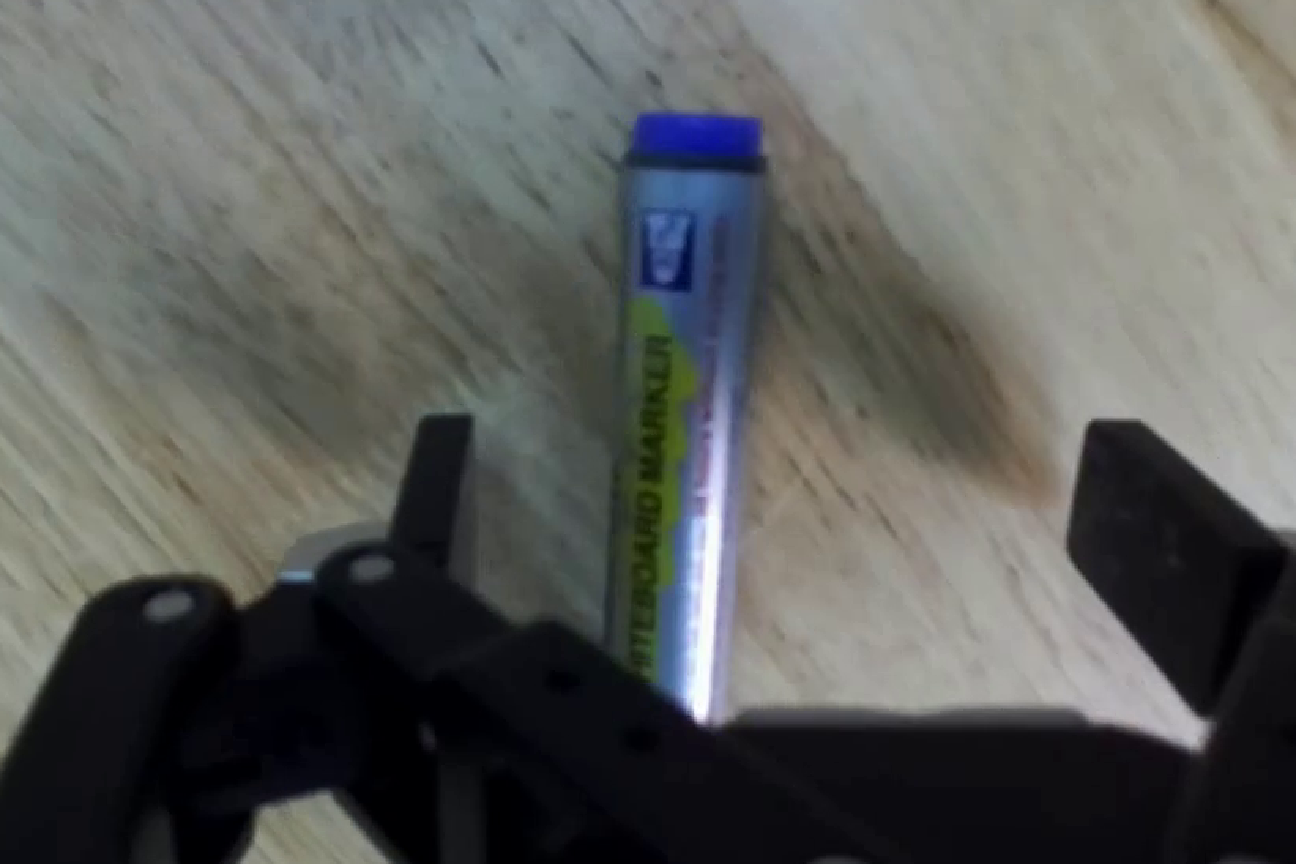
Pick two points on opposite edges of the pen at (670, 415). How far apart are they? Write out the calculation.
Physical size ≈ 1.7 cm
Edge pixels: (619, 413), (745, 418)
Size in the image = √((745 - 619)² + (418 - 413)²) = 126 px
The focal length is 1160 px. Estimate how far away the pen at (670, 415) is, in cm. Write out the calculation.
Depth = focal length · physical size / size in the image = 1160 · 1.7 / 126 = 15.7 cm
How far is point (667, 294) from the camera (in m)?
0.151
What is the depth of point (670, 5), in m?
0.159
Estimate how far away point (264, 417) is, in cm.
17.0
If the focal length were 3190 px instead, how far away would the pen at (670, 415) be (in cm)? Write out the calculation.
Depth = focal length · physical size / size in the image = 3190 · 1.7 / 126 = 43.0 cm
